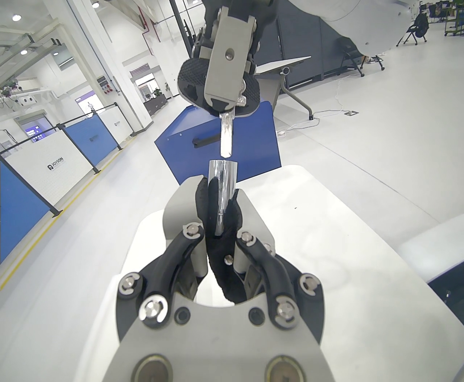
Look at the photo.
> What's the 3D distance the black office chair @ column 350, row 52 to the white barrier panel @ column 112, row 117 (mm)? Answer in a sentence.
It comes to 6149 mm.
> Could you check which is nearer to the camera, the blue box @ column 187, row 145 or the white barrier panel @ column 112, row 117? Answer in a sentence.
The closer one is the blue box.
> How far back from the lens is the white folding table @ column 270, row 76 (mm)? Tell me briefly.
2158 mm, roughly.
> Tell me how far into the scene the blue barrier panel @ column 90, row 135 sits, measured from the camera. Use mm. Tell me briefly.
Depth: 3957 mm.
